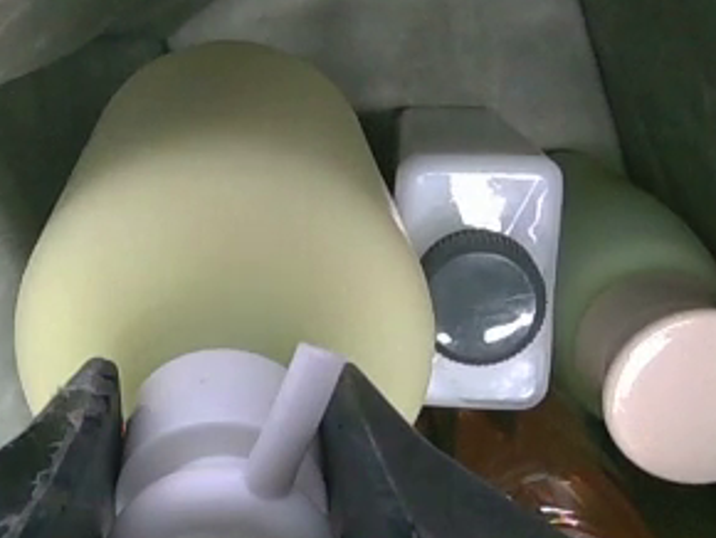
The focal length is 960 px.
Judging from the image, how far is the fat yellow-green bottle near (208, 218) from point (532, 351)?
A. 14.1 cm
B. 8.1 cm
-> A.
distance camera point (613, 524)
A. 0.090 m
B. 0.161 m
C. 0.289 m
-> C.
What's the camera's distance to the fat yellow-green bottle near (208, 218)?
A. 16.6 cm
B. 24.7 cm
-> A.
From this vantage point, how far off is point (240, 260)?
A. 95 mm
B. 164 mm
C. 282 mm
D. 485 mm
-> B.
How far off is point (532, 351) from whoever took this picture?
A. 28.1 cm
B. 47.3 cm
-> A.
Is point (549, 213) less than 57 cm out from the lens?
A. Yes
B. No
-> A.
